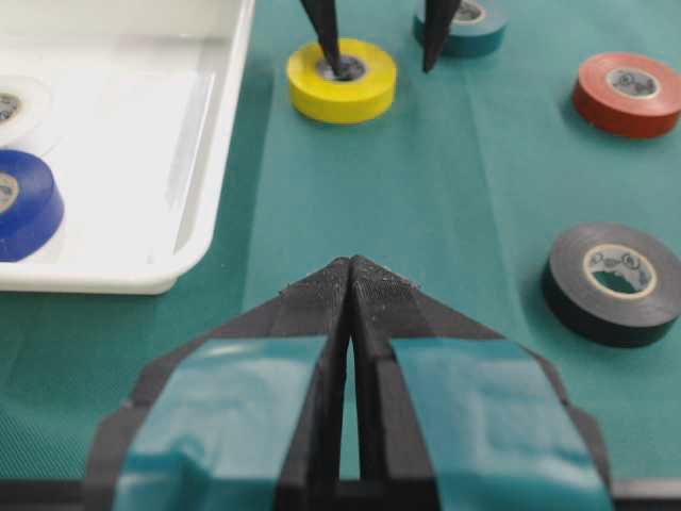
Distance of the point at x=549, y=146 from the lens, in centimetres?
43.4 centimetres.
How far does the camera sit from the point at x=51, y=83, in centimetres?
47.3 centimetres.
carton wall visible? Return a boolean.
False
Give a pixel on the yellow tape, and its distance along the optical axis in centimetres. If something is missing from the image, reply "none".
x=341, y=84, 44.3 centimetres
